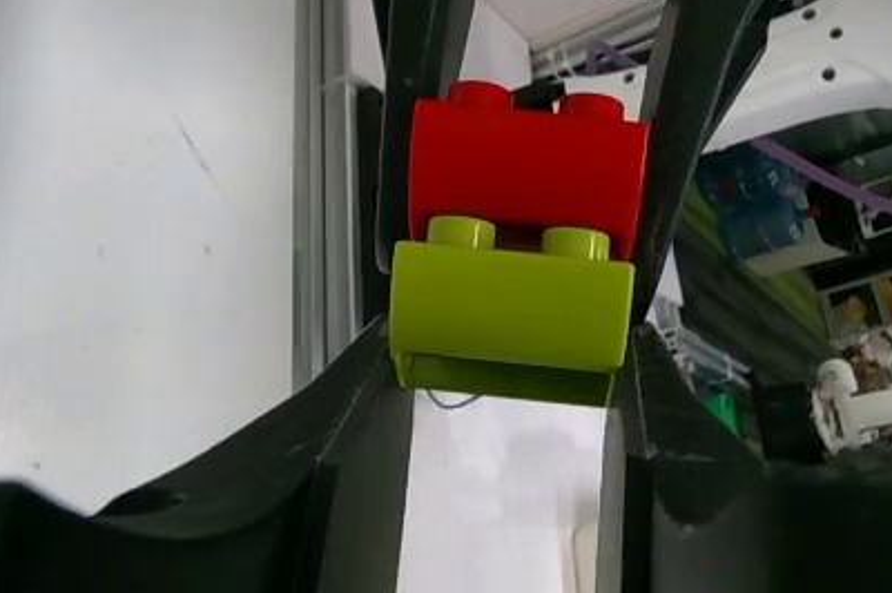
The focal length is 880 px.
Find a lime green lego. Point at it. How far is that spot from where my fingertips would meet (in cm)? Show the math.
Where the fingertips would meet: at (486, 344), depth: about 14.9 cm
Lime green lego: at (489, 322), depth: about 11.8 cm
Ahead = object depth - fingertip depth = 11.8 - 14.9 = -3.1 cm
Right of the fingertips: about 0.2 cm
Down from the fingertips: about -0.7 cm
Total distance = sqrt(ahead^2 + right^2 + down^2) = sqrt((-3.1)^2 + 0.2^2 + (-0.7)^2) = 3.2 cm
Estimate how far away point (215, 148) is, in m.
0.480
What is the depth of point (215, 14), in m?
0.514
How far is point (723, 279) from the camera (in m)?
4.040
